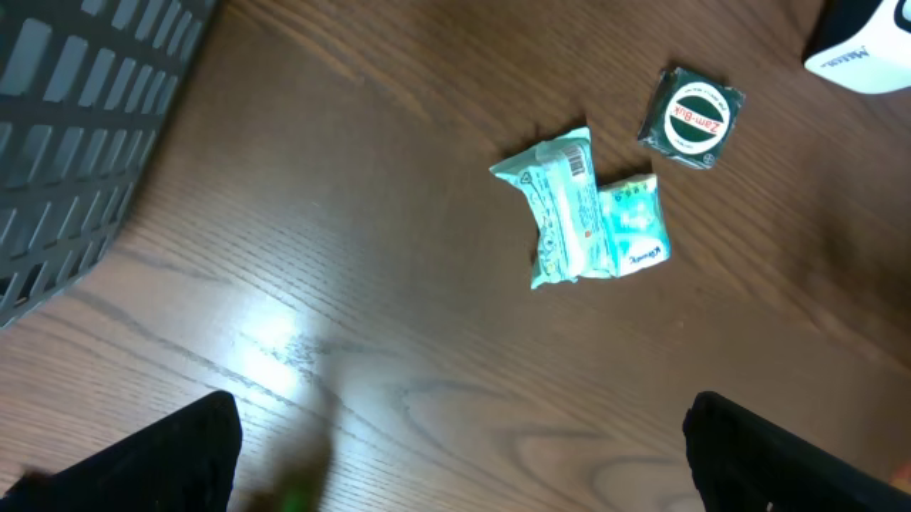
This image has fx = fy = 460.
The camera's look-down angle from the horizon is 75 deg.
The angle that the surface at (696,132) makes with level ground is 12 deg.
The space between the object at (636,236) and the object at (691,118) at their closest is 22 millimetres.
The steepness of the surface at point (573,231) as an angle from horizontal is 6 deg.
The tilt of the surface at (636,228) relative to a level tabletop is 8 deg.
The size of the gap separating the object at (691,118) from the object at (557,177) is 44 millimetres.
